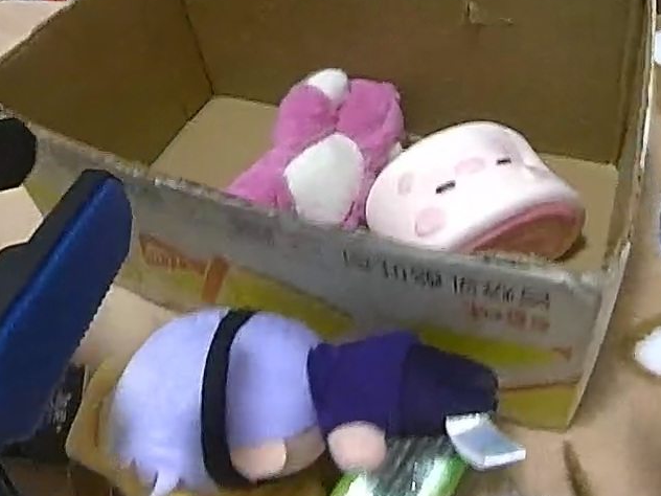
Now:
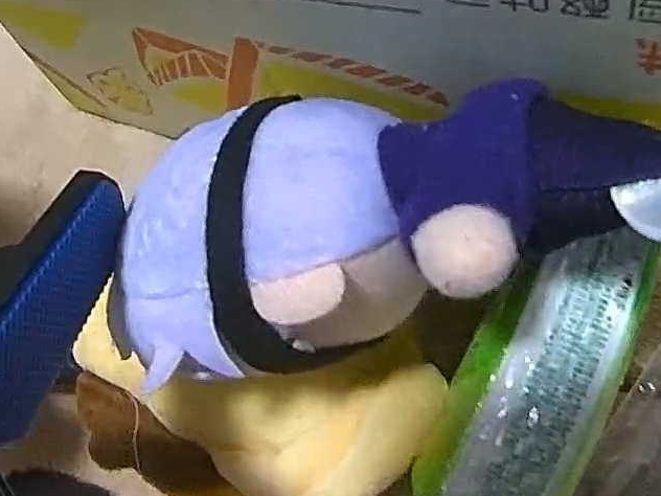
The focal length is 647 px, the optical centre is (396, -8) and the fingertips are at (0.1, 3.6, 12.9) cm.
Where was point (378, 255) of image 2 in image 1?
[305, 436]
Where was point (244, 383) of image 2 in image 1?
out of view
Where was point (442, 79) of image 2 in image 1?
[348, 303]
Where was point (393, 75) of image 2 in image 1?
[316, 296]
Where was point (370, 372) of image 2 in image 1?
[283, 489]
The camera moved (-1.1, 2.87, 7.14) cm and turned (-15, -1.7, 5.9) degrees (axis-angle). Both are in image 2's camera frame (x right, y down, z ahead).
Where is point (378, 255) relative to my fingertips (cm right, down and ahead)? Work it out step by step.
Match in image 1: (305, 436)
Lens distortion: too large to triangulate
Depth ≈ 9.7 cm
Right of the camera ≈ -0.3 cm
Down from the camera ≈ 4.2 cm
Offset = (right, down, depth) - fingertips = (-0.3, 4.2, 9.7) - (0.1, 3.6, 12.9) = (-0.4, 0.6, -3.2) cm
Would the fingertips close on that exact spot? maybe
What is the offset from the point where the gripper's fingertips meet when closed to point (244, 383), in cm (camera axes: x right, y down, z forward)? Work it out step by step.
Match in image 1: out of view, so can't triangulate
Depth ≈ 10.9 cm
Right of the camera ≈ -3.0 cm
Down from the camera ≈ 7.8 cm
Offset = (right, down, depth) - fingertips = (-3.0, 7.8, 10.9) - (0.1, 3.6, 12.9) = (-3.1, 4.2, -2.0) cm
Would the fingertips close on that exact spot? no
